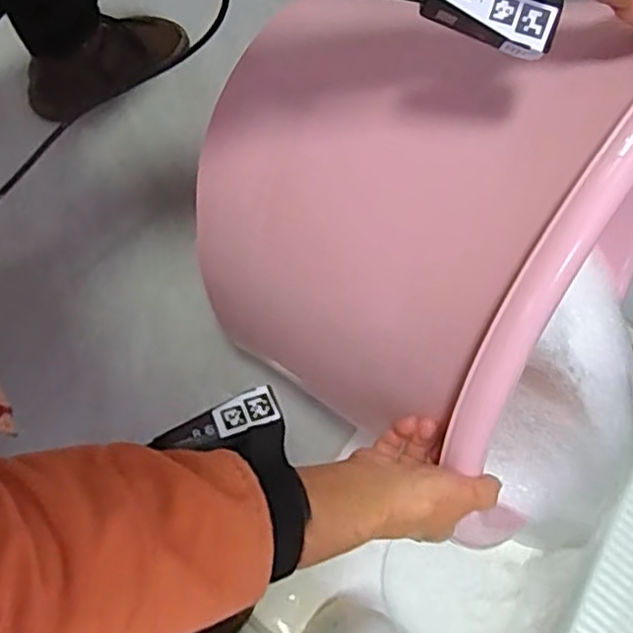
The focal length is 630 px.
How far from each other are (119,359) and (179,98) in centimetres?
40.5

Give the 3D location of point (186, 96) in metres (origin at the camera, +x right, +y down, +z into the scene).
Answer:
(-0.198, -0.346, 0.938)

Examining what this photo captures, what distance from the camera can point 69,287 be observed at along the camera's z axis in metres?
0.827

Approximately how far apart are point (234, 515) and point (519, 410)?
41.9 centimetres

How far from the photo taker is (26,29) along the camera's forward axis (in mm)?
718

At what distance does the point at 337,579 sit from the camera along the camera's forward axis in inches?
31.77

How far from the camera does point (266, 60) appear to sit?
0.561m

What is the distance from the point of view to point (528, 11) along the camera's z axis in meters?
0.287

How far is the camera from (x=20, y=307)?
78.8cm

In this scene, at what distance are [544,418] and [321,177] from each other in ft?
1.148

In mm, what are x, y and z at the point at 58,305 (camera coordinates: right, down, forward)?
(-309, -27, 809)

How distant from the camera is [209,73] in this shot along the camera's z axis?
0.947 meters

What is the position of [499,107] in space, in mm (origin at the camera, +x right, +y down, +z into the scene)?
(122, -141, 390)

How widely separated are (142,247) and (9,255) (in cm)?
15.7

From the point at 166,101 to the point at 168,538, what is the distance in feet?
2.513

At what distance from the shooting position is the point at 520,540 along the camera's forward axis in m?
0.954

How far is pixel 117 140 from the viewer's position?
0.908 metres

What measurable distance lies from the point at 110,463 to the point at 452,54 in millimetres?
341
